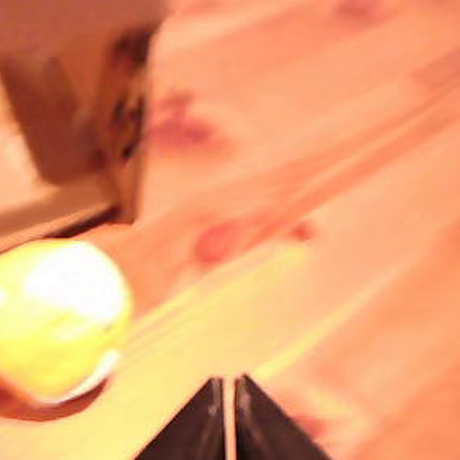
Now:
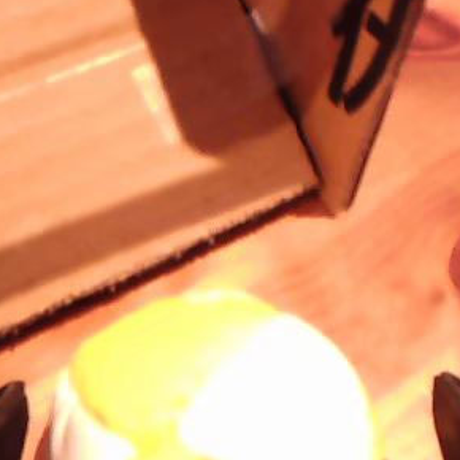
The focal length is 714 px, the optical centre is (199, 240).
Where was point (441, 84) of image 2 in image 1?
[198, 157]
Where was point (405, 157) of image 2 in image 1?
[173, 195]
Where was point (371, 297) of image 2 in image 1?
[148, 264]
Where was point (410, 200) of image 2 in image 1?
[174, 217]
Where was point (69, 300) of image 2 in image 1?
out of view
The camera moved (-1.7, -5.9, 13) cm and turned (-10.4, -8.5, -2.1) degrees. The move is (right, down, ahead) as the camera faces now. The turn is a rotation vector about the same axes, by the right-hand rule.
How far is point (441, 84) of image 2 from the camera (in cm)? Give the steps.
In image 1: (198, 157)
Lens distortion: small
Without the rotation = (198, 157) rotated by (10.4, 8.5, 2.1) degrees = (313, 21)
Shift in x = 313 - 441 = -128 px
Pixels from centre = 313 - 199 = 114 px
Depth = (focal length · move right - pixels from centre · move ahead) / shift = (714 · (-1.7) - 114 · 13) / (-128) = (-1213.8 - 1482) / (-128) = -2695.8 / (-128) = 21.1 cm
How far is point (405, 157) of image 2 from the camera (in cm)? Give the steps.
In image 1: (173, 195)
Lens distortion: small
Without the rotation = (173, 195) rotated by (10.4, 8.5, 2.1) degrees = (285, 62)
Shift in x = 285 - 405 = -120 px
Pixels from centre = 285 - 199 = 86 px
Depth = (focal length · move right - pixels from centre · move ahead) / shift = (714 · (-1.7) - 86 · 13) / (-120) = (-1213.8 - 1118) / (-120) = -2331.8 / (-120) = 19.4 cm
